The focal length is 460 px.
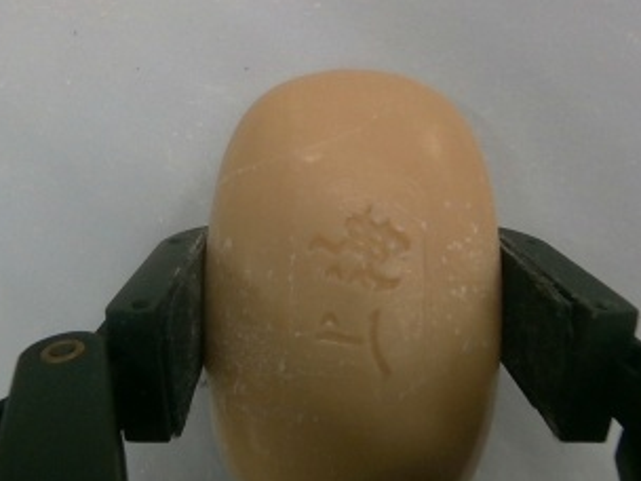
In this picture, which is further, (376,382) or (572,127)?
(572,127)

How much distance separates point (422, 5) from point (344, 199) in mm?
67

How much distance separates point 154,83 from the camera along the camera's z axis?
4.30 inches

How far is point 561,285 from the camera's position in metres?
0.070

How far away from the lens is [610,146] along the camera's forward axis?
0.108 m

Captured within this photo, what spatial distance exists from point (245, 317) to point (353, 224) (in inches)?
0.88

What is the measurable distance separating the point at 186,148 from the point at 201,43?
0.086 feet

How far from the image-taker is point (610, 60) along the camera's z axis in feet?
0.360

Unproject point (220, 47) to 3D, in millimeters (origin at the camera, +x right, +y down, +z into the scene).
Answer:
(-24, -47, 110)

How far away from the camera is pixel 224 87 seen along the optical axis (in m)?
0.109

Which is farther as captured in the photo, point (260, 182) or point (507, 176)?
point (507, 176)

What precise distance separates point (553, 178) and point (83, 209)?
111mm

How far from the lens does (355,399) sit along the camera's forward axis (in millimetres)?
68

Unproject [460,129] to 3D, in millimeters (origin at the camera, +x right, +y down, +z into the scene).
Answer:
(26, -21, 86)

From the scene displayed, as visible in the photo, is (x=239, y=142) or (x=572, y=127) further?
(x=572, y=127)

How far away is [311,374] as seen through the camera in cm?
6.9

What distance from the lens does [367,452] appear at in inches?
2.73

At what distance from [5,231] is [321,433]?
9.0cm

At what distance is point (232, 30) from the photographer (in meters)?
0.110

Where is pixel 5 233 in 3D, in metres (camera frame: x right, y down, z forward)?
(-0.075, -0.002, 0.107)

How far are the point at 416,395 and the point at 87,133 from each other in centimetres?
9.4
